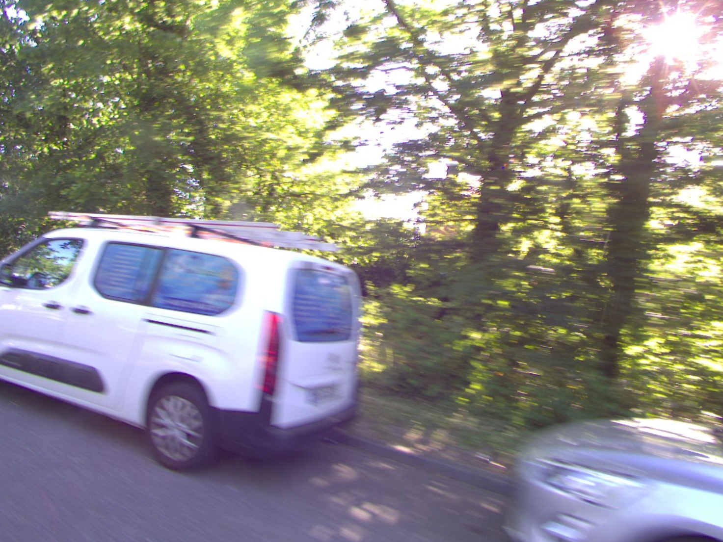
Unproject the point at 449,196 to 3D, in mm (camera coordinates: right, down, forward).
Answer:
(1506, -1210, 8307)

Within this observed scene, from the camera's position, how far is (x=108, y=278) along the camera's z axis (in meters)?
4.21

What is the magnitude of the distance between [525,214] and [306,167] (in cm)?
292

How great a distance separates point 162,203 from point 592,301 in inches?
336

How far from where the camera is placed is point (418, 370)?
23.3ft

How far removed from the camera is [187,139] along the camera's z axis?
29.9 feet

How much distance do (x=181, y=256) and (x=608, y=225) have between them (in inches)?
173

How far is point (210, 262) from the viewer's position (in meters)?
3.86

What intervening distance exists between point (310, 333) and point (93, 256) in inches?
86.1

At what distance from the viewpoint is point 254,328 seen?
11.6 feet

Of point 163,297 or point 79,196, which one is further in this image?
point 79,196

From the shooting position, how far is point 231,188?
9.11 meters

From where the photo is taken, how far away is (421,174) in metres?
7.50

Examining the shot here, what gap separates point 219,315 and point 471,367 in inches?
164

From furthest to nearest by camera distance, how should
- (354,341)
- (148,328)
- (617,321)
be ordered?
(617,321) → (354,341) → (148,328)

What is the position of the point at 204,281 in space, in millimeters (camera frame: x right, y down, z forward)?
(-1237, 78, 3804)

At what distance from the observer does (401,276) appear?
17.7 metres

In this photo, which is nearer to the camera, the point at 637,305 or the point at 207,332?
the point at 207,332

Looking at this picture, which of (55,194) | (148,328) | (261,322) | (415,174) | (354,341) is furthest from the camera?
(55,194)

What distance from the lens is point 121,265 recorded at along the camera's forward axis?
420 cm

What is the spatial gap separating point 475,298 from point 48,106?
280 inches

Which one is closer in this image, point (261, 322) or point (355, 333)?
point (261, 322)

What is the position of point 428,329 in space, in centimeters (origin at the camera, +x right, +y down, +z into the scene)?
(89, 75, 641)
